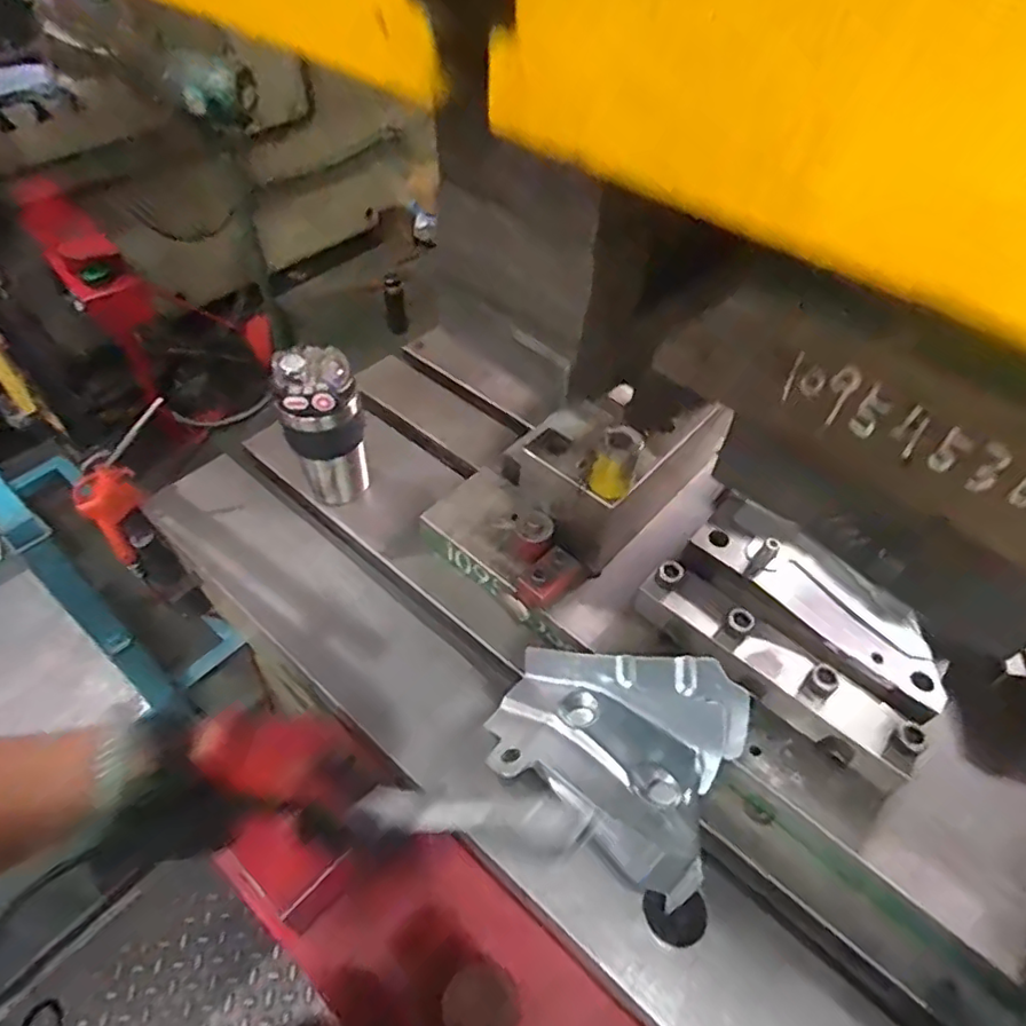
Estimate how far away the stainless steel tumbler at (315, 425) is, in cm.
70.9
